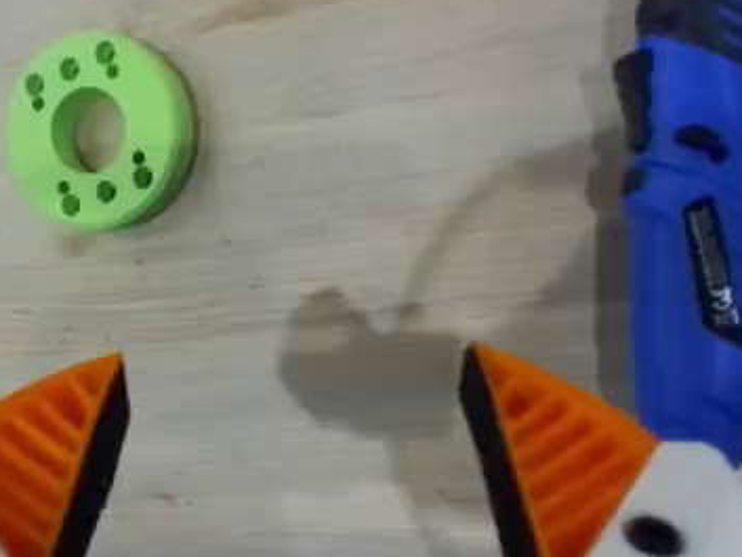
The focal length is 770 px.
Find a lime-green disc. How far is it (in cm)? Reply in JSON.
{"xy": [99, 64], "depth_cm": 34.2}
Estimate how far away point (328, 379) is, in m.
0.345
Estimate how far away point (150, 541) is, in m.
0.379
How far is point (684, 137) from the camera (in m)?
0.260
